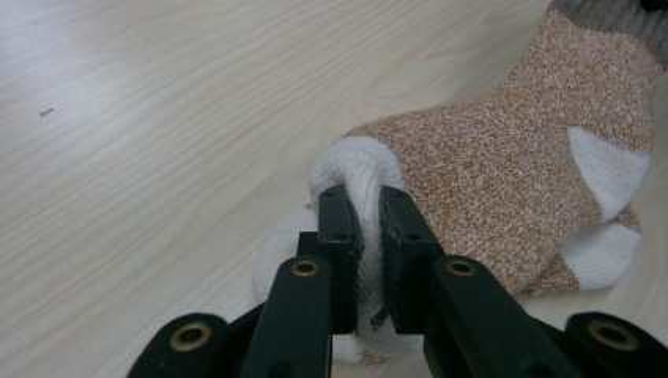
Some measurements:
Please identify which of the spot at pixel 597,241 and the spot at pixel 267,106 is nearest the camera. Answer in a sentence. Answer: Of the spot at pixel 267,106 and the spot at pixel 597,241, the one nearer the lens is the spot at pixel 597,241.
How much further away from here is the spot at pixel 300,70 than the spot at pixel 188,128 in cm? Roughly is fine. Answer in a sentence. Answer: The depth of the spot at pixel 300,70 exceeds that of the spot at pixel 188,128 by 4 centimeters.
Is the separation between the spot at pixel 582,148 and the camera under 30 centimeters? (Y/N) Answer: Y
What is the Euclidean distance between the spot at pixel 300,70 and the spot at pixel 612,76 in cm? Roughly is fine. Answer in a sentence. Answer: Between the spot at pixel 300,70 and the spot at pixel 612,76, the distance is 21 centimeters.
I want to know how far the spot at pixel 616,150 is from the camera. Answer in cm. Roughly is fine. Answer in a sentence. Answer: The spot at pixel 616,150 appears at a camera distance of 19 centimeters.
